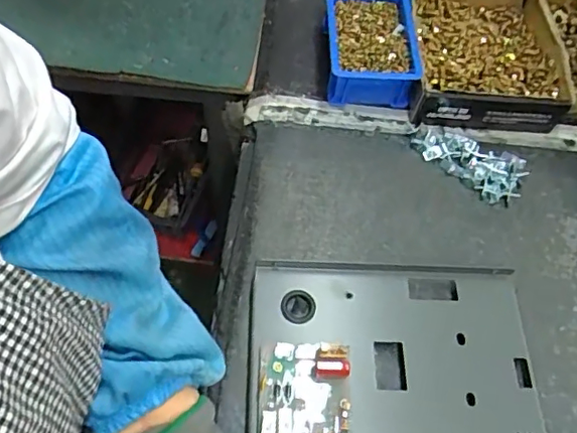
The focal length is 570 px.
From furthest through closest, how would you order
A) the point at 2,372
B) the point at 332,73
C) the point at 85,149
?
the point at 332,73
the point at 85,149
the point at 2,372

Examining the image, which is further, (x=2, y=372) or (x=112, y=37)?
(x=112, y=37)

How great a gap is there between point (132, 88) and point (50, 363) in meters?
0.481

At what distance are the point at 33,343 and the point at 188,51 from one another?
1.645ft

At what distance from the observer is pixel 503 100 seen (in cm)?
58.8

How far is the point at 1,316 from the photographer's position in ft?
0.634

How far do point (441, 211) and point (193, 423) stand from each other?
0.342m

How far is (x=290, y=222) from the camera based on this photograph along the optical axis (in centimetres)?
54.6

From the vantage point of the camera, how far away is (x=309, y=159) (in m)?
0.580

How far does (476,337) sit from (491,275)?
6.4 cm

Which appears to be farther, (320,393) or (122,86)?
(122,86)

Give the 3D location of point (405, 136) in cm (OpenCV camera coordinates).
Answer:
(12.7, -8.7, 61.0)

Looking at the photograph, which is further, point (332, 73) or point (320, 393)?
point (332, 73)

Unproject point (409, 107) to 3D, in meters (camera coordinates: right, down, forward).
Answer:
(0.134, -0.121, 0.622)

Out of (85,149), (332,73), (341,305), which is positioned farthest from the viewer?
(332,73)

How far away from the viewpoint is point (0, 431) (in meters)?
0.189

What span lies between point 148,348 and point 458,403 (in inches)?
10.79

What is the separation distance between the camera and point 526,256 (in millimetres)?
561

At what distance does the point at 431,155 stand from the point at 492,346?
0.675 ft

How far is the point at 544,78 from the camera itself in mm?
640

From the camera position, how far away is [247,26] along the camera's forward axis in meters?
0.658

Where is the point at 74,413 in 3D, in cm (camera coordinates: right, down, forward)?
(-8.9, 8.2, 23.9)

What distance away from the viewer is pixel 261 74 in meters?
0.627
